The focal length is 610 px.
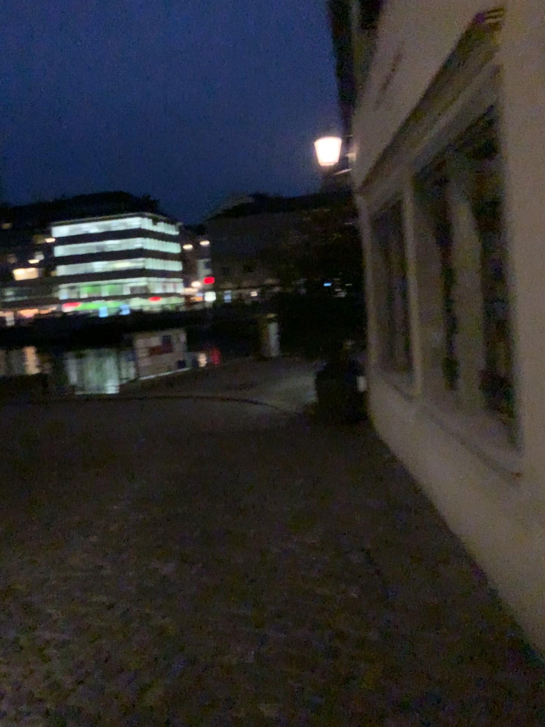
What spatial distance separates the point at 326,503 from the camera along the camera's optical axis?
14.0 feet

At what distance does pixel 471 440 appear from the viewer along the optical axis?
10.1ft

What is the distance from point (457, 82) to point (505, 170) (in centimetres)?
77

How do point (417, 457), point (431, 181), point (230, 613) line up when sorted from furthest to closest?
1. point (417, 457)
2. point (431, 181)
3. point (230, 613)

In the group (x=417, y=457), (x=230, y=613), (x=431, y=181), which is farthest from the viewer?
(x=417, y=457)

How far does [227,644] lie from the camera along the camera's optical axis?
2.49m

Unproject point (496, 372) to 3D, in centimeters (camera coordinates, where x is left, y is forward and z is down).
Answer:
(-116, 313, 8)

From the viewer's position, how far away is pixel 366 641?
245cm

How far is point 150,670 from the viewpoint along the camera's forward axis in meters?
2.35

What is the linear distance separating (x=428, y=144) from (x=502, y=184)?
875mm

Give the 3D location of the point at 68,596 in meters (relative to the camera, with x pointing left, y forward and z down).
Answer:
(1.01, 3.02, 1.20)

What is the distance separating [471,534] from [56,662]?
6.97ft

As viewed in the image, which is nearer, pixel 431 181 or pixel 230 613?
pixel 230 613

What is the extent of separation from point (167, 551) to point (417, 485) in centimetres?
199

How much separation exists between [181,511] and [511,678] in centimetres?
256

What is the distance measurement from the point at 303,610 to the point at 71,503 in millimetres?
2480

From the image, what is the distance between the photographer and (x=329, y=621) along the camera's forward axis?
262cm

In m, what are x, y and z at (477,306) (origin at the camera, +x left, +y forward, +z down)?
(-1.18, 3.48, -0.28)

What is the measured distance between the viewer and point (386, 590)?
289cm

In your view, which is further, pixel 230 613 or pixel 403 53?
pixel 403 53

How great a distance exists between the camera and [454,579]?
296 cm

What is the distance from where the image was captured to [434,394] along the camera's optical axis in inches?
177
